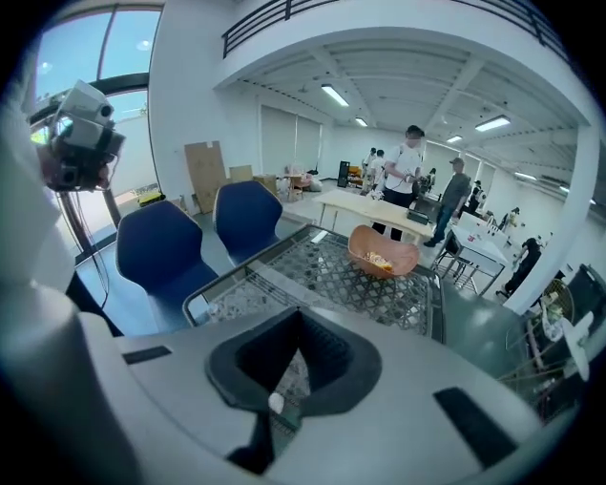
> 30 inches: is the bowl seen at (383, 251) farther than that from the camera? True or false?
false
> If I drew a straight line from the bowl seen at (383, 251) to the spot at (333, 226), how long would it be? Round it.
206 centimeters
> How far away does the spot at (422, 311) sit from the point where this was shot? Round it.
32 centimeters
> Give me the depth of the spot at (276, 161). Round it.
377 centimeters
